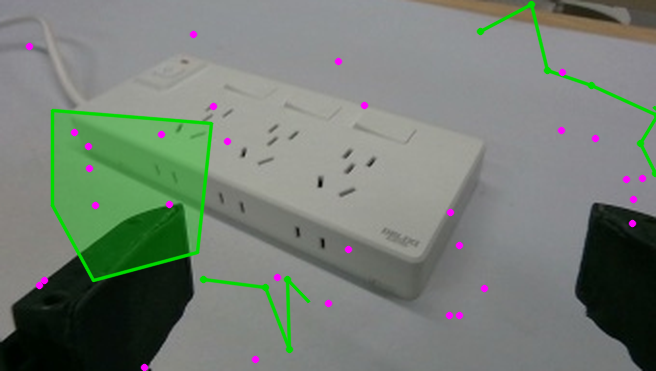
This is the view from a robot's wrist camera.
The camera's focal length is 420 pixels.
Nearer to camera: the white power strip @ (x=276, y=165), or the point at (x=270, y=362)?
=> The point at (x=270, y=362).
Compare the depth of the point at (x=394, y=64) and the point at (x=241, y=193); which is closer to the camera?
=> The point at (x=241, y=193).
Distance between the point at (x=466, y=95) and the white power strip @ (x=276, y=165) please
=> Roughly 15.2 cm.
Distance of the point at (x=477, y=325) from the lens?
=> Roughly 15.6 cm.
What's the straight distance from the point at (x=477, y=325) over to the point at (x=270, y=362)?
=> Roughly 7.8 cm.
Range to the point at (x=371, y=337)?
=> Roughly 15.5 cm.
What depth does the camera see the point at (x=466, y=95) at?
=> Roughly 27.9 cm.
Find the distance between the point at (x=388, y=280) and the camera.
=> Roughly 16.5 cm.
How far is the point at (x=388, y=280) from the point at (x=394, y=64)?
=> Roughly 20.0 cm.
